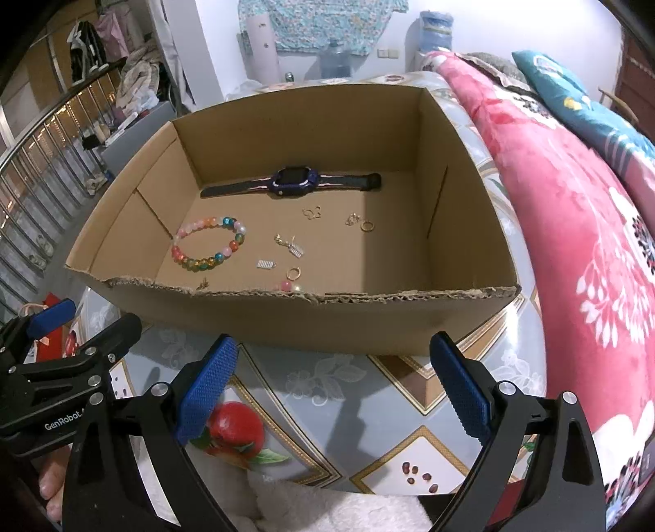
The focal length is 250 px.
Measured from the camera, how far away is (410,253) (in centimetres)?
22.2

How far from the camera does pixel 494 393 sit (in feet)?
0.205

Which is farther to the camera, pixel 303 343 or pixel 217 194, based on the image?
pixel 217 194

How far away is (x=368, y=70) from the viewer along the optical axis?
5.329ft

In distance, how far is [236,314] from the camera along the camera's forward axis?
116mm

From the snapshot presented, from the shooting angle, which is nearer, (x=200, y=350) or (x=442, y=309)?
(x=442, y=309)

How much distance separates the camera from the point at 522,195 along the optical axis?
24.5cm

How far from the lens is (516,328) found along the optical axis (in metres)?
0.169

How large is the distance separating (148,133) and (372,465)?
181.9 cm

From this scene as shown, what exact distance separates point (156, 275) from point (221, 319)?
7.02 inches

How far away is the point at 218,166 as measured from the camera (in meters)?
0.289

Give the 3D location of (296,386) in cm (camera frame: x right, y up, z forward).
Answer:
(-2.8, -8.8, 17.3)

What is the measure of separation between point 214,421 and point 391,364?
150mm

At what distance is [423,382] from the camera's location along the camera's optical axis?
0.164m

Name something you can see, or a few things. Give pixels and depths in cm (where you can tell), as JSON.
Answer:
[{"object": "multicoloured bead bracelet", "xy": [207, 244]}, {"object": "pink floral blanket", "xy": [573, 245]}, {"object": "dark watch", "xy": [294, 180], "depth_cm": 26.8}, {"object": "open cardboard box", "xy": [294, 319], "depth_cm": 11.3}]

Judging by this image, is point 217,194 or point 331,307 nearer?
point 331,307

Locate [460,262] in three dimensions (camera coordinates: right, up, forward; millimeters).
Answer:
(78, 4, 143)

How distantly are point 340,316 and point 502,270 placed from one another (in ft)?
0.240
